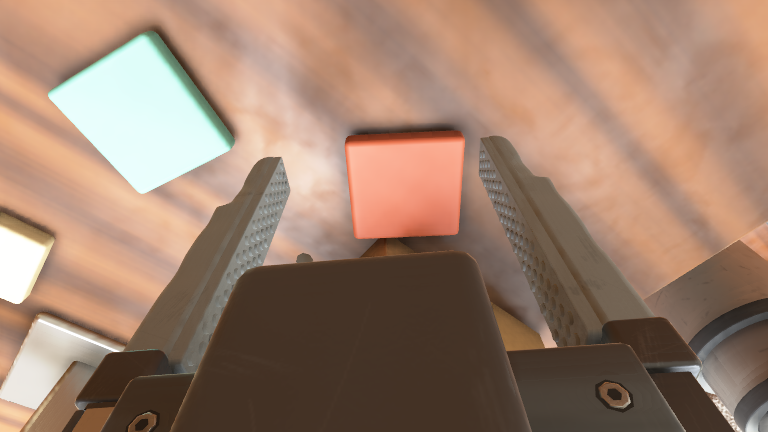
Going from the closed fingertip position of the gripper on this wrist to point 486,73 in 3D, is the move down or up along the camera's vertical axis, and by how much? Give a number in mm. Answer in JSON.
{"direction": "up", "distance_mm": 49}

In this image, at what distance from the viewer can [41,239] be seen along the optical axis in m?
0.237

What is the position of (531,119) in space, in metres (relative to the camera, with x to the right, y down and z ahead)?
(0.077, -0.050, 0.209)

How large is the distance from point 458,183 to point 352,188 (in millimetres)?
57

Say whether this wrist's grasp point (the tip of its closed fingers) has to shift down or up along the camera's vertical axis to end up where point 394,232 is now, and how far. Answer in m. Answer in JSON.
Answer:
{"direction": "down", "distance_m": 0.031}

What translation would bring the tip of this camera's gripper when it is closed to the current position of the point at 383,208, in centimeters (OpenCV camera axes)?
(0.1, 1.7, 5.6)

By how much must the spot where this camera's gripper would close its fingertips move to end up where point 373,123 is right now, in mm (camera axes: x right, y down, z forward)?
(-5, -27, 42)

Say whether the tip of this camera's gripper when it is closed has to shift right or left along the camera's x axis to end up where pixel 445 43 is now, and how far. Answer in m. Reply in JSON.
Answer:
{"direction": "right", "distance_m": 0.030}

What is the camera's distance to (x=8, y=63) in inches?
7.50

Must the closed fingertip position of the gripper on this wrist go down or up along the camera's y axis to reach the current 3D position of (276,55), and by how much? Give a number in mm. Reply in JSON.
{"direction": "up", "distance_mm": 55}

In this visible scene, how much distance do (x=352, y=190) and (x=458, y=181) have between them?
57mm

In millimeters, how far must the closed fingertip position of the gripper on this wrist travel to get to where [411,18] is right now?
72

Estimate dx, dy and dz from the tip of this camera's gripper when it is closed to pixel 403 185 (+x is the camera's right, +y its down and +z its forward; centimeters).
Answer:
(1.1, 0.5, 4.8)

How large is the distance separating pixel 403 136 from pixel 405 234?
5.9cm

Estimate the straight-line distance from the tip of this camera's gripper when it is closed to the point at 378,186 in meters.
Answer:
0.049

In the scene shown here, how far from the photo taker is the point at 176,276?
0.104m

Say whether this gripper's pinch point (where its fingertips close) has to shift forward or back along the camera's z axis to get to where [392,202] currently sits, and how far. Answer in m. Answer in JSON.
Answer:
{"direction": "forward", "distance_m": 0.054}

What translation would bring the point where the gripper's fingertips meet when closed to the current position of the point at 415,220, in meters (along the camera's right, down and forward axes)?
(0.019, 0.024, 0.061)

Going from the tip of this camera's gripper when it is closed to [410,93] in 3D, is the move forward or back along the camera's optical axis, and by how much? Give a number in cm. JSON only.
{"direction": "forward", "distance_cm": 3.3}

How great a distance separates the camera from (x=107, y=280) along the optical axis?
0.265 m
